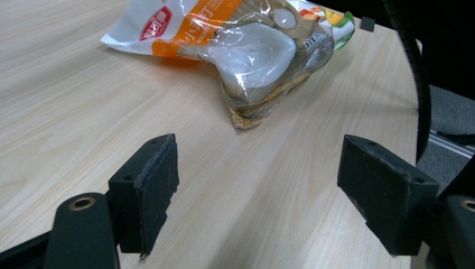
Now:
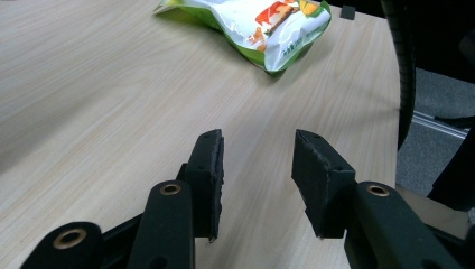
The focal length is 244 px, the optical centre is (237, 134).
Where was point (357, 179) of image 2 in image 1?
hidden
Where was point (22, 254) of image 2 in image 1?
hidden
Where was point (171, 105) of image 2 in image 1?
[198, 104]
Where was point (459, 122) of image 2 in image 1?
[461, 139]
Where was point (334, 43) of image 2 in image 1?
[354, 53]
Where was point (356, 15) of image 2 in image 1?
[376, 27]
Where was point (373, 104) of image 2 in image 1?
[393, 117]
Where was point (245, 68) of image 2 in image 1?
hidden
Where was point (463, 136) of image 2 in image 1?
[464, 153]
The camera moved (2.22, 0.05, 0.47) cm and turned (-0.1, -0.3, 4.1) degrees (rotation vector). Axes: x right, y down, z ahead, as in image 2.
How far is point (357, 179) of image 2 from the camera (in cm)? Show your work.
Same point in image 1: hidden, so can't triangulate
Estimated depth ~ 17.8 cm
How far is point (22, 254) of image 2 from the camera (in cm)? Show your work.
Same point in image 1: hidden, so can't triangulate
Estimated depth ~ 13.3 cm
